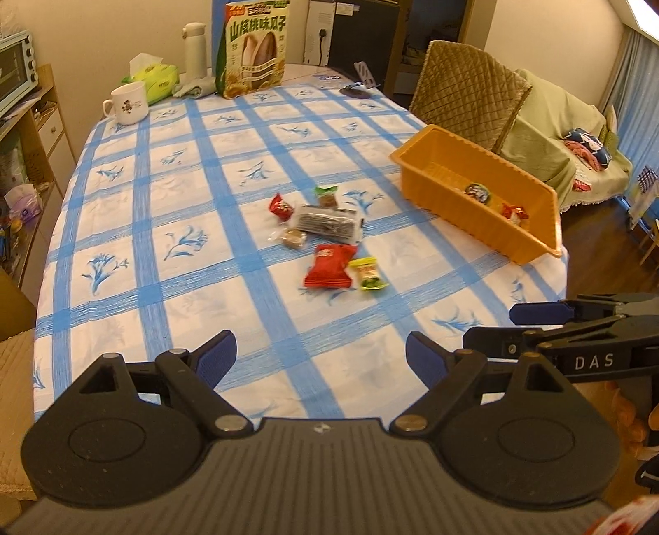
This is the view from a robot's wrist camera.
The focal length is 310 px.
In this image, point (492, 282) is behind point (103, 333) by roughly 104mm.
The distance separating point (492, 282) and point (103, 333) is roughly 457mm.
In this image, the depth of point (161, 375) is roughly 80mm.
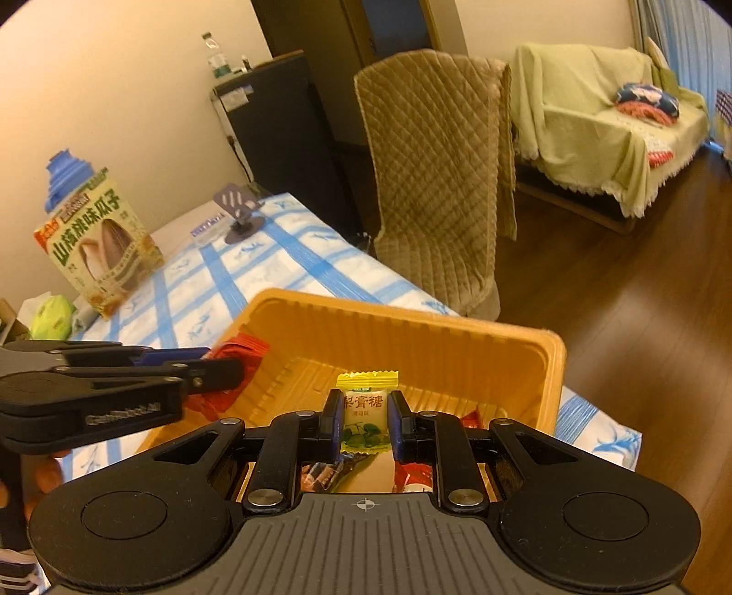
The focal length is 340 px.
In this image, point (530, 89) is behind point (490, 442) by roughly 1220mm.
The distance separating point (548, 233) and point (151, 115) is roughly 1827mm.
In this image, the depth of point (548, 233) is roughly 1518mm.
